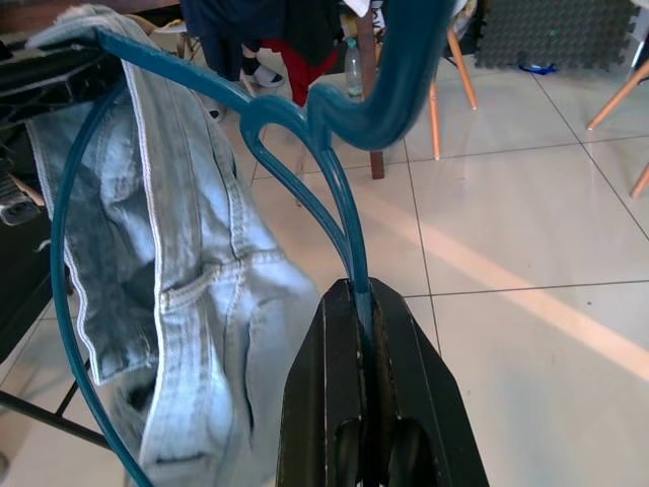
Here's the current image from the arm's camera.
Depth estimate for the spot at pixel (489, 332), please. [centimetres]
It's roughly 90.4 centimetres from the lens.

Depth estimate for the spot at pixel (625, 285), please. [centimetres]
It's roughly 92.0 centimetres from the lens.

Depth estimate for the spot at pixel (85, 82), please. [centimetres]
It's roughly 14.7 centimetres from the lens.

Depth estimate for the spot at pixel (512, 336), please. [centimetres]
It's roughly 89.2 centimetres from the lens.

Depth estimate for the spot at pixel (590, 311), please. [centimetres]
It's roughly 89.2 centimetres from the lens.

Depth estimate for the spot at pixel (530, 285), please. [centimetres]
It's roughly 95.3 centimetres from the lens.

